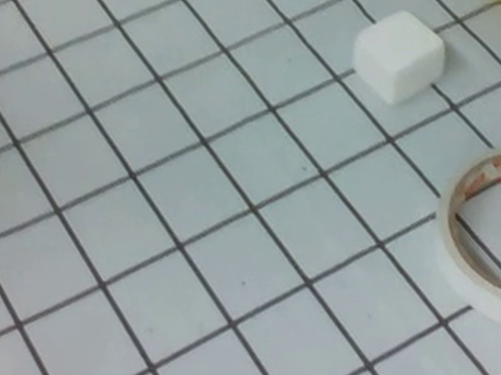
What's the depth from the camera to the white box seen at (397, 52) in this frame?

Depth: 53.0 cm.

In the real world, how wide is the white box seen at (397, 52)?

It measures about 4.1 cm.

